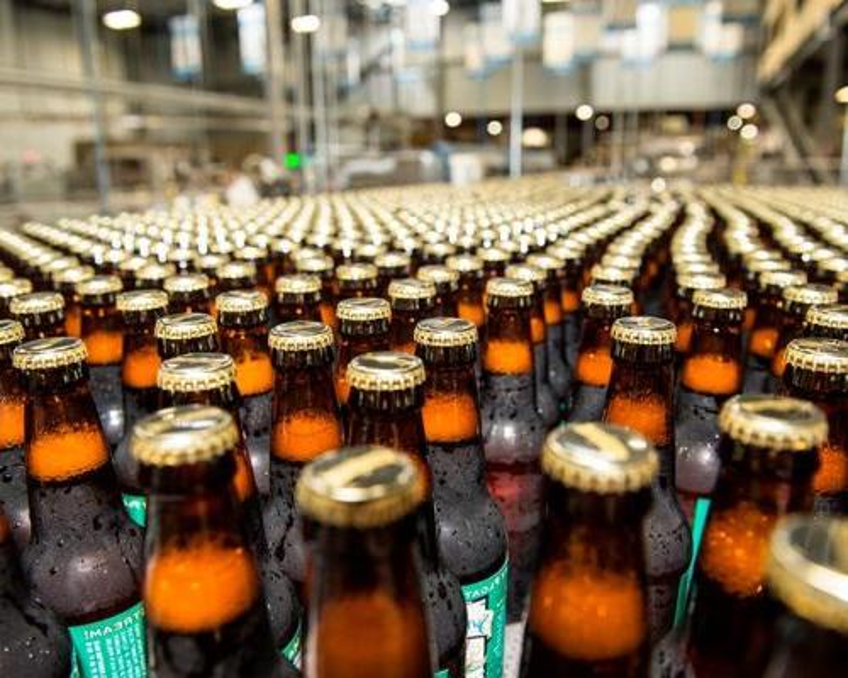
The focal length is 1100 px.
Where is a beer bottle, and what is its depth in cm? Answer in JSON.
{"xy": [511, 427], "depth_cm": 70.2}
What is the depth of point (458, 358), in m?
0.581
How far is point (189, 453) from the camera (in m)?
0.434
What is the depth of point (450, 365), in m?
0.583
